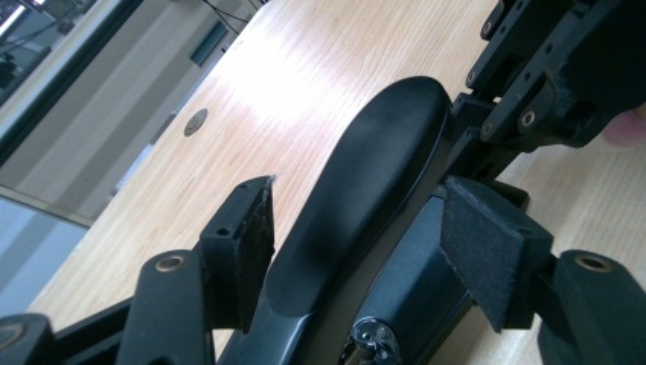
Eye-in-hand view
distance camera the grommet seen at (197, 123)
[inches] around 18.6 in
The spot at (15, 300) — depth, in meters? around 1.188 m
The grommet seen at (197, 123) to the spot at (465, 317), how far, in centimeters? around 42.5 cm
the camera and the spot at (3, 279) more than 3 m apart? no
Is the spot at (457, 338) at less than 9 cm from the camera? no
